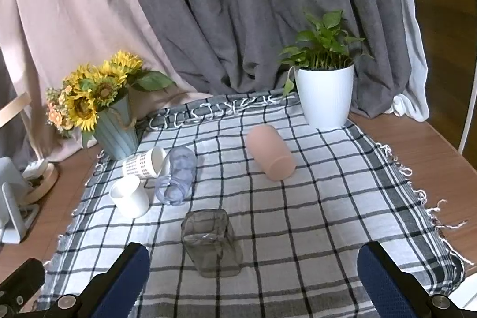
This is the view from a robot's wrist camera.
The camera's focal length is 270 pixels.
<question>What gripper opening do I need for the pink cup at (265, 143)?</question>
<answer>6.5 cm</answer>
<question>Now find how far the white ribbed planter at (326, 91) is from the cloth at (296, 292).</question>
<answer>41.3 cm</answer>
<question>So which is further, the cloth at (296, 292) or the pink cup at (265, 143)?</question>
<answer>the pink cup</answer>
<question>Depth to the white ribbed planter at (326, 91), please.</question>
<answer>55.6 cm</answer>
